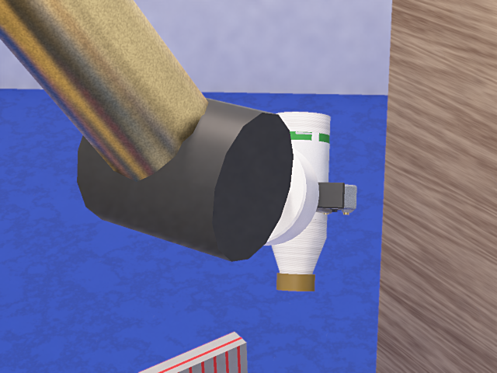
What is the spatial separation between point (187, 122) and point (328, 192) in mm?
221

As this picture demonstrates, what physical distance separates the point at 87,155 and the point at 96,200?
2.4 cm

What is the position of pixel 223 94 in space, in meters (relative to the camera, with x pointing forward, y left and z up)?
(3.850, 0.101, 0.367)

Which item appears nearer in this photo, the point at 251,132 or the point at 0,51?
the point at 251,132

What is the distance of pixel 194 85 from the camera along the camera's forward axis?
0.458 m

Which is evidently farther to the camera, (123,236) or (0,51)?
(0,51)

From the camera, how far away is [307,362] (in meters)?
2.383

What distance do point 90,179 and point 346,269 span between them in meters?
2.305

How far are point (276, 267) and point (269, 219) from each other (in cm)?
227.9

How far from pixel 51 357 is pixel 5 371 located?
119mm

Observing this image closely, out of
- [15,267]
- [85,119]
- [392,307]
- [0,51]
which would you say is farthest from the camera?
[0,51]

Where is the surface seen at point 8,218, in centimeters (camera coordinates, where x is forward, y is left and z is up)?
(304.1, 75.4, -10.1)

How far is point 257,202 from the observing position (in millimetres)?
472

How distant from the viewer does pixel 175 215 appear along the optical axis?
0.451 meters

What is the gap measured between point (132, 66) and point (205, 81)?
3.456 m

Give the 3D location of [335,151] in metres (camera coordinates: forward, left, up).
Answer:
(3.385, -0.306, 0.124)

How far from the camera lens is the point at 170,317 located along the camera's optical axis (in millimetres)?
2562

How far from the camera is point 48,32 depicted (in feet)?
1.315

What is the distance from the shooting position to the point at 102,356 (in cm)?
242.8

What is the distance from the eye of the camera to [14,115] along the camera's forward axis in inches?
146.92

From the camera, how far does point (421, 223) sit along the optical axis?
1785 mm

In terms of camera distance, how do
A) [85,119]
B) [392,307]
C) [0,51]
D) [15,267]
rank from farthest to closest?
[0,51] > [15,267] > [392,307] > [85,119]

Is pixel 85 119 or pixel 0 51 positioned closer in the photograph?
pixel 85 119
